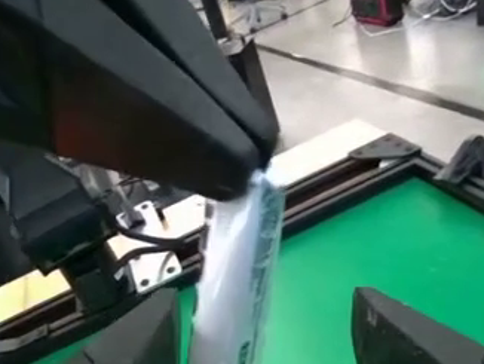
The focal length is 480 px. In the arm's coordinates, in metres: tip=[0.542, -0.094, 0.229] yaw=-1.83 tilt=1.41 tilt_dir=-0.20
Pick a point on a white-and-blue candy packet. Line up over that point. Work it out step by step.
White-and-blue candy packet: at (234, 322)
Going straight down, the gripper lands at: (267, 312)
Gap right in the picture ≈ -0.004 m
Gap up in the picture ≈ -0.018 m
Picture right, in the arm's axes = (cos(yaw), sin(yaw)) = (cos(-1.83), sin(-1.83)) = (-0.256, -0.967)
Picture up, in the arm's axes = (-sin(yaw), cos(yaw)) = (0.967, -0.256)
Move = gap right · picture right + gap up · picture up = -0.004 · (-0.256, -0.967) + (-0.018) · (0.967, -0.256) = (-0.016, 0.008) m
New position = tip + move = (0.542, -0.094) + (-0.016, 0.008) = (0.526, -0.086) m
Distance to move = √((-0.016)² + 0.008²) = 0.018 m
Lined up to begin with (within 0.02 m)? 0.018 < 0.02, so yes
